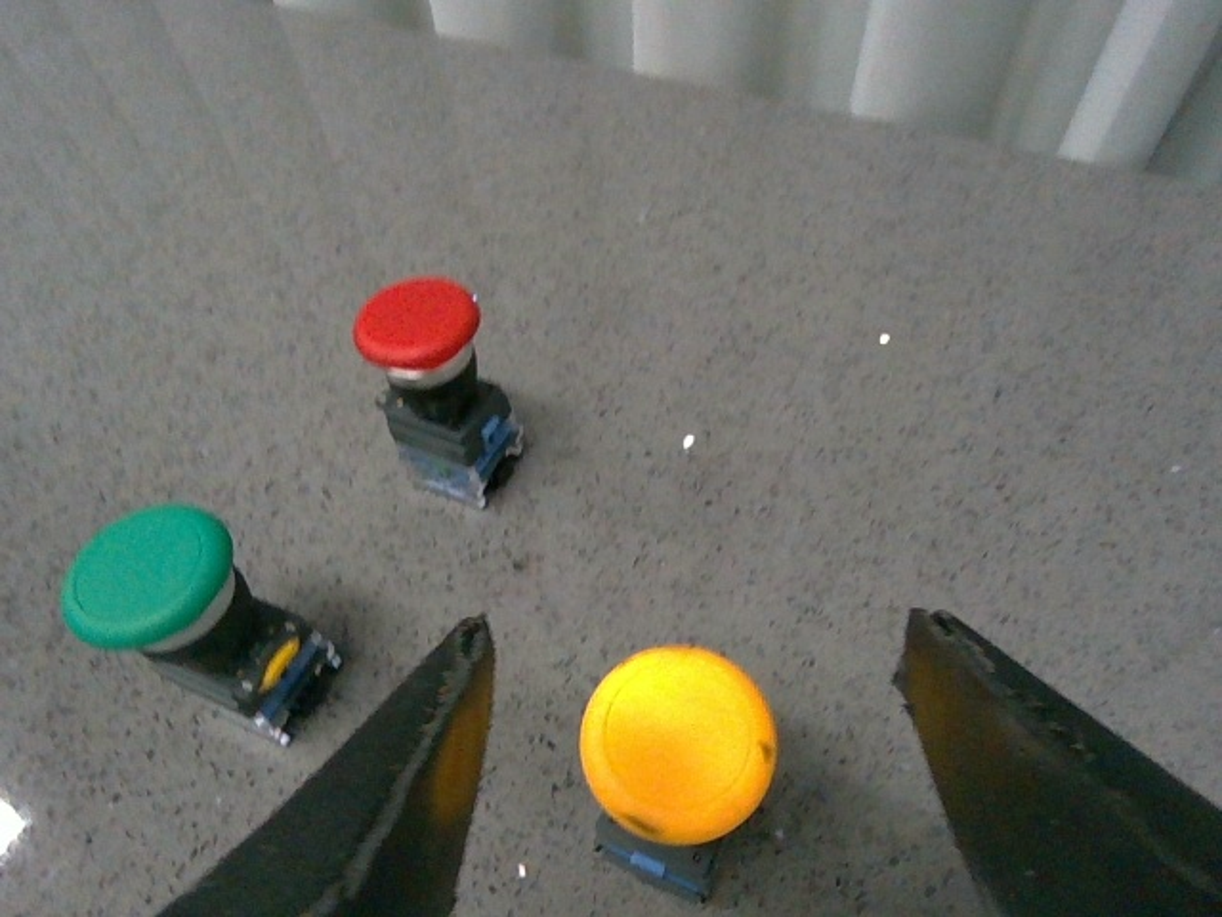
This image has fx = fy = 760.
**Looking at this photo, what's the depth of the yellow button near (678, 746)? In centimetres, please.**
14.6

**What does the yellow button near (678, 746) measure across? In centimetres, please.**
3.9

